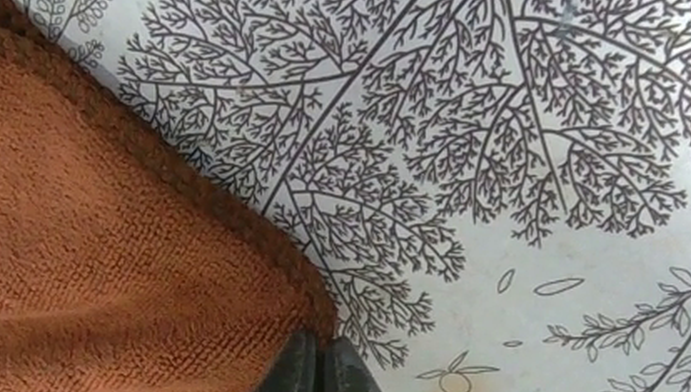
[request] Depth to the surface at (518, 246), please. Answer in a sentence.
[reply] From the viewpoint of this photo, the surface at (518, 246) is 136 mm away.
[request] Depth to the surface at (459, 30), please. Answer in a sentence.
[reply] From the viewpoint of this photo, the surface at (459, 30) is 125 mm away.
[request] Depth to the surface at (17, 182), please. Answer in a sentence.
[reply] From the viewpoint of this photo, the surface at (17, 182) is 161 mm away.
[request] Depth to the surface at (418, 322), please. Answer in a sentence.
[reply] From the viewpoint of this photo, the surface at (418, 322) is 150 mm away.
[request] Depth to the surface at (207, 224), please. Answer in a sentence.
[reply] From the viewpoint of this photo, the surface at (207, 224) is 149 mm away.
[request] Depth to the surface at (336, 384), please. Answer in a sentence.
[reply] From the viewpoint of this photo, the surface at (336, 384) is 111 mm away.
[request] Could you estimate how far the surface at (229, 242) is from the camera? Answer in a sentence.
[reply] In camera coordinates, the surface at (229, 242) has a depth of 150 mm.
[request] Please estimate how far the surface at (336, 384) lies from the surface at (418, 322). Answer in a sentence.
[reply] The surface at (418, 322) lies at a distance from the surface at (336, 384) of about 42 mm.
